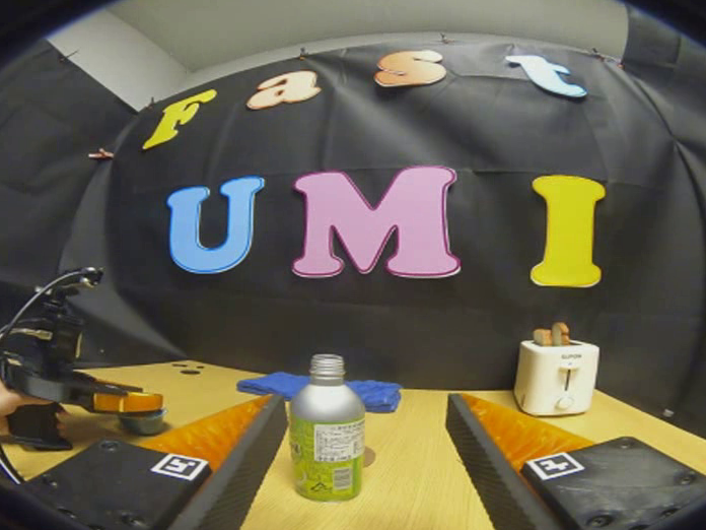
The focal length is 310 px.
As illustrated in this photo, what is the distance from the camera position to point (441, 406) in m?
0.519

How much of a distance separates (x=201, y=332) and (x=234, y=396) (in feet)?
1.014

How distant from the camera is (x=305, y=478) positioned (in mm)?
215

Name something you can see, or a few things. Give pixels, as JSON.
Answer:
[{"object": "water bottle", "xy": [326, 437]}]

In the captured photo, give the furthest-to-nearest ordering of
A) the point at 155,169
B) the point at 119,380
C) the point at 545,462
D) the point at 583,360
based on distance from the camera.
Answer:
the point at 155,169 > the point at 119,380 > the point at 583,360 > the point at 545,462

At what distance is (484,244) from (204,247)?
70.1 cm

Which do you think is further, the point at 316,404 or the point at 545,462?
the point at 316,404

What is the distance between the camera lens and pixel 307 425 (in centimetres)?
21.9

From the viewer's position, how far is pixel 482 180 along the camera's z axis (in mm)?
618

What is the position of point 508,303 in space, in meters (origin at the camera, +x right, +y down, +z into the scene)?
(0.333, 0.085, 0.593)

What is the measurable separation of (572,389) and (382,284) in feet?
1.505

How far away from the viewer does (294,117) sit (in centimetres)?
74.0

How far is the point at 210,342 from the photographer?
2.485 ft

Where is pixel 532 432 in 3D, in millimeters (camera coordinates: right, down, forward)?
(69, 71, 85)

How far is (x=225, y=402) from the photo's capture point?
0.492 metres

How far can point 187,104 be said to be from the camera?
2.386ft

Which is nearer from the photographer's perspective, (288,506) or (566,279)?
(288,506)

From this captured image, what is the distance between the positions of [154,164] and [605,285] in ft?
4.112
